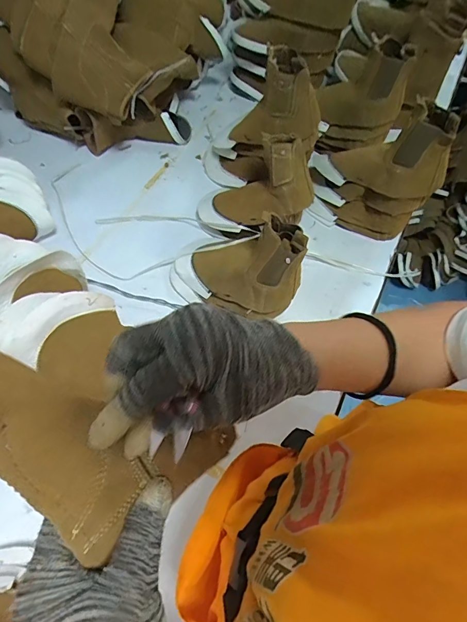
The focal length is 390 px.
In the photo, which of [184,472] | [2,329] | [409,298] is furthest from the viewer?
[409,298]

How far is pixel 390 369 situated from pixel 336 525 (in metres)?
0.12

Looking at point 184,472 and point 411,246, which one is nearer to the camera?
point 184,472

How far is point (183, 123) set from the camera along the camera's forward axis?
1044 millimetres

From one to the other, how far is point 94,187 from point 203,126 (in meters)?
0.35

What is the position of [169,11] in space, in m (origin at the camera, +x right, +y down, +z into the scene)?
(-0.148, -0.695, 0.898)

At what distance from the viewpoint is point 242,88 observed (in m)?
1.17

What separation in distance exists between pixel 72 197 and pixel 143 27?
0.45 meters

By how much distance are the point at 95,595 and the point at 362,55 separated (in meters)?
1.37

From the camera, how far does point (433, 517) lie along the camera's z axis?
0.669 ft

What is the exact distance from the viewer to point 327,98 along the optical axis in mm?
925

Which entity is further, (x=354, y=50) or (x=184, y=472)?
(x=354, y=50)

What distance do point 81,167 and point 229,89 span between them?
508mm

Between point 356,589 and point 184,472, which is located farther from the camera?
point 184,472

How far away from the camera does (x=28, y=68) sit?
34.59 inches

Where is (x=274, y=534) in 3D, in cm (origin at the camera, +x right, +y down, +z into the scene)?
(3.3, 17.8, 30.7)

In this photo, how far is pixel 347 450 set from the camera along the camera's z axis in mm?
288

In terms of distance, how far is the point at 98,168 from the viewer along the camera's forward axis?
3.395 ft

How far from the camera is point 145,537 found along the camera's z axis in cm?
21.5

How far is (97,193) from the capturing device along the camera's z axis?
107.3 cm

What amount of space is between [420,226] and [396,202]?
1185mm

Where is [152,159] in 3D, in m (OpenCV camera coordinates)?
(-0.214, -0.400, 1.020)

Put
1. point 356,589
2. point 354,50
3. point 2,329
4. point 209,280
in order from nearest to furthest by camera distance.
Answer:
point 356,589 < point 2,329 < point 209,280 < point 354,50
